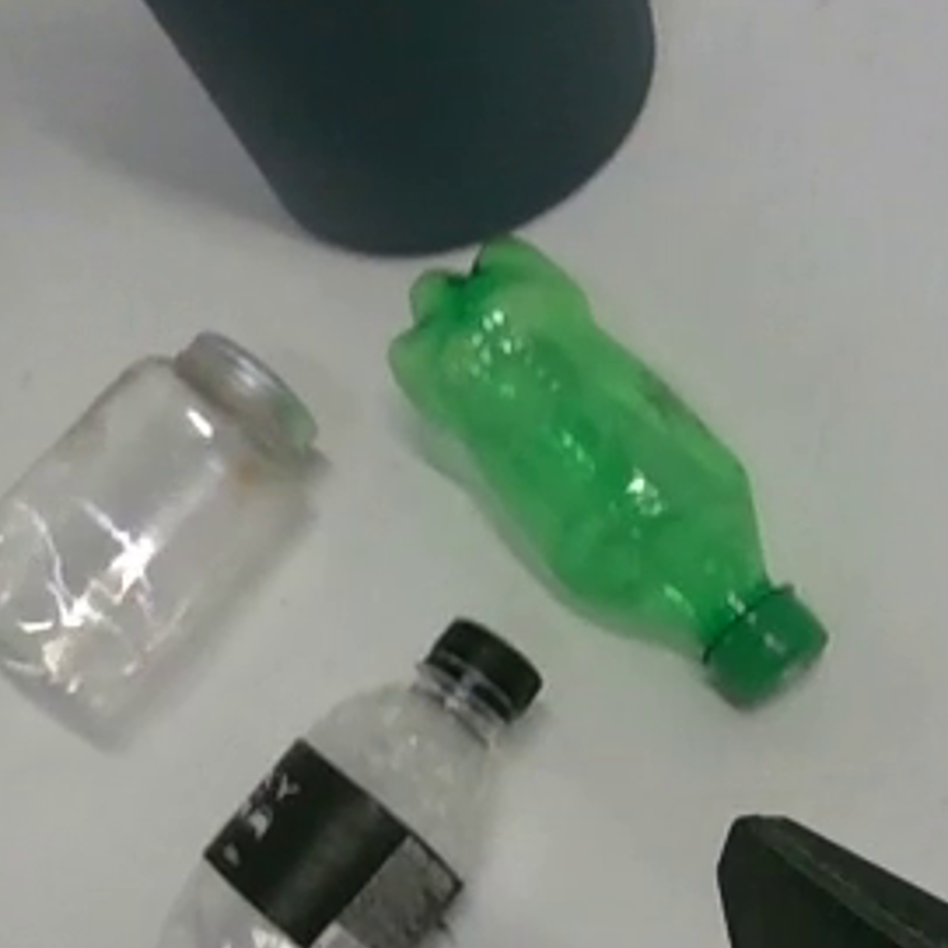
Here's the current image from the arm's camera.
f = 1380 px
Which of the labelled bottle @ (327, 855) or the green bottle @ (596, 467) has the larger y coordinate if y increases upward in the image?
the green bottle
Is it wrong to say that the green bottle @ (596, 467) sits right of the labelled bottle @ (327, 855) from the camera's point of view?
no
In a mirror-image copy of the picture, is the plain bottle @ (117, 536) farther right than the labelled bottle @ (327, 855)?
yes
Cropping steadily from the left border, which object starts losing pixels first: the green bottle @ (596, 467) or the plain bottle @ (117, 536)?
the plain bottle
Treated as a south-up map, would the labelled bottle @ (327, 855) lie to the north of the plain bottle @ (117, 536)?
yes
